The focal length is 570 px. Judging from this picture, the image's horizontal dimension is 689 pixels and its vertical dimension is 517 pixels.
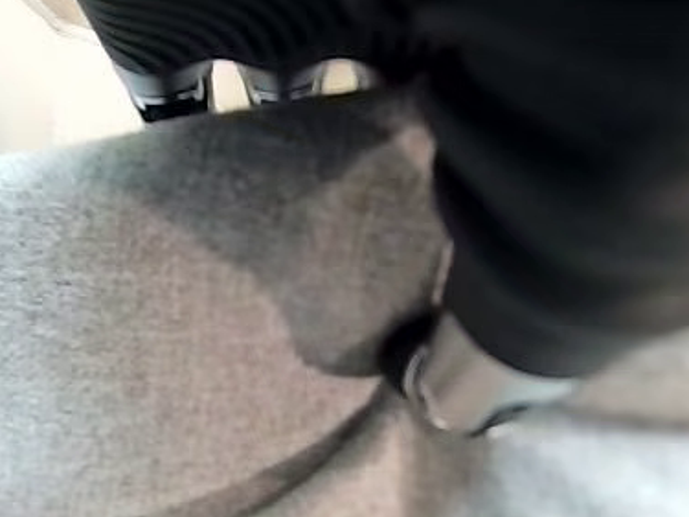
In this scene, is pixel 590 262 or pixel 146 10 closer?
pixel 590 262

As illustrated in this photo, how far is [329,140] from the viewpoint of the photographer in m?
0.104

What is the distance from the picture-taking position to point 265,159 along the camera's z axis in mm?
105

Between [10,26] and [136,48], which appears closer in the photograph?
[136,48]

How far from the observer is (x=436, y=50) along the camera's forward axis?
6.5 centimetres

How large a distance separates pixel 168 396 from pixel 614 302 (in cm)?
7.0

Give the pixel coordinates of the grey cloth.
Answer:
(146, 501)

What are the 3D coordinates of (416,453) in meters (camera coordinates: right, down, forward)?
(0.013, 0.037, 0.105)

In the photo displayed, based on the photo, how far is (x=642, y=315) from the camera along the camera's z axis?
0.220ft

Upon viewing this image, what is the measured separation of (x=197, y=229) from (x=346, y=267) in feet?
0.086

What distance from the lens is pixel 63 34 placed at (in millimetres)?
448

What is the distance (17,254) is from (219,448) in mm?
44

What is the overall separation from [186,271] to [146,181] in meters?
0.017

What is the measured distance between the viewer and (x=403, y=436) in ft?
0.345

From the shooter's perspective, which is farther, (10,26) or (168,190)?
(10,26)

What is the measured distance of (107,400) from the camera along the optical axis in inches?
3.69

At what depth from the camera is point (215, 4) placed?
0.274ft

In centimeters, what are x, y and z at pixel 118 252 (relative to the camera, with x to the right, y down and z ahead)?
(-3.7, -0.1, 9.9)
